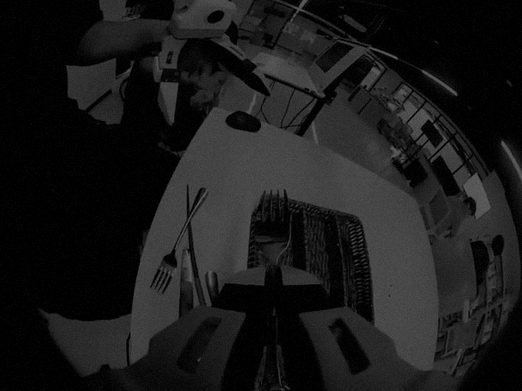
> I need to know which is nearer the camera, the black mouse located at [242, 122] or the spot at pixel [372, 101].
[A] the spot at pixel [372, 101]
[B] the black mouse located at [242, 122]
[B]
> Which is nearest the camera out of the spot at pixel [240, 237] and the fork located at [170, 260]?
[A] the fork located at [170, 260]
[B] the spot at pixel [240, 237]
[A]
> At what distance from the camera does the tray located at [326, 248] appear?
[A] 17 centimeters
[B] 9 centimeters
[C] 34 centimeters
[C]
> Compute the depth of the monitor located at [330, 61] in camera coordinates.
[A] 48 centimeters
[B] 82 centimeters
[A]
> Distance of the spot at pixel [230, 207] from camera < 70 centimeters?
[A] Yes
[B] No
[A]
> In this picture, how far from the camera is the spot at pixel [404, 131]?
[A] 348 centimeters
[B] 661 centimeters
[A]
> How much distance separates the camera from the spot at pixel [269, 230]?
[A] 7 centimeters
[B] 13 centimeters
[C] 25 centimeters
[B]
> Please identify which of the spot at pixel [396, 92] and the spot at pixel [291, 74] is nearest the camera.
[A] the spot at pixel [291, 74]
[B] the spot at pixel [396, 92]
[A]
